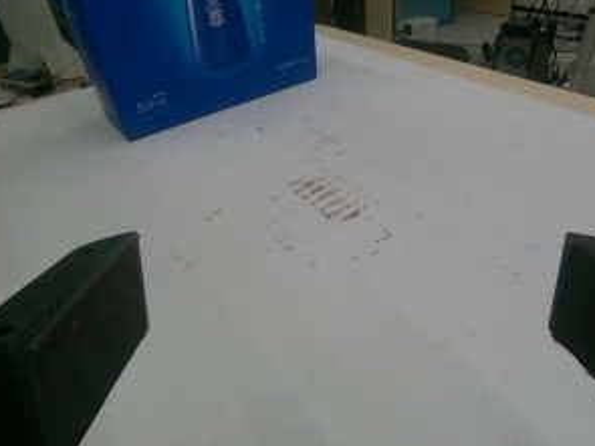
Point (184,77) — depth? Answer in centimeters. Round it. 52 cm
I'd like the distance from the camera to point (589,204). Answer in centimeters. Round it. 33 cm
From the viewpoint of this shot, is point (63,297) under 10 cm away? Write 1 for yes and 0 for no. 1
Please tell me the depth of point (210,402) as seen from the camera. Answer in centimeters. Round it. 24 cm
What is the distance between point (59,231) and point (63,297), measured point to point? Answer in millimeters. 379 mm
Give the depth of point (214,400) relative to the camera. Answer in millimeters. 244 mm
